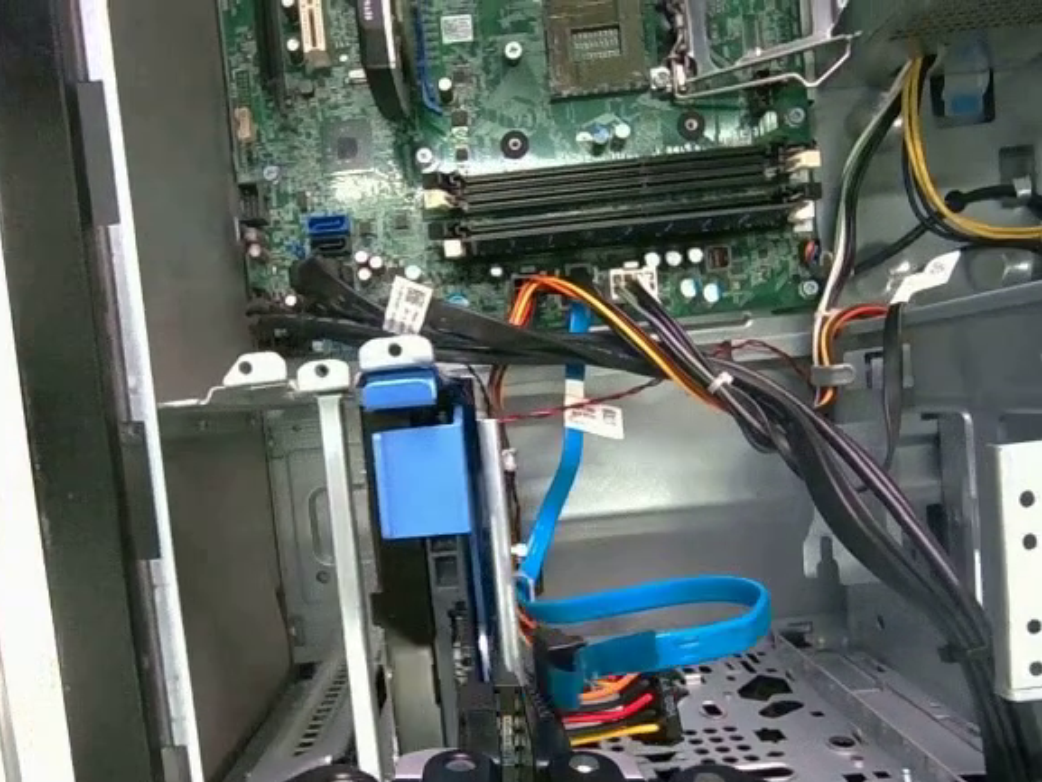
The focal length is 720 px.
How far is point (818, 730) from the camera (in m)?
0.244
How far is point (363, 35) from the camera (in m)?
0.238
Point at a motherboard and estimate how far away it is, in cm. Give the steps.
Position in the image: (457, 145)
Edge pixels: (235, 158), (813, 158)
Size in the image = 813 - 235 = 578 px
Real size ~ 24.0 cm
Depth = focal length * real size / size in the image = 720 * 24.0 / 578 = 29.9 cm
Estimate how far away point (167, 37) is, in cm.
24.1
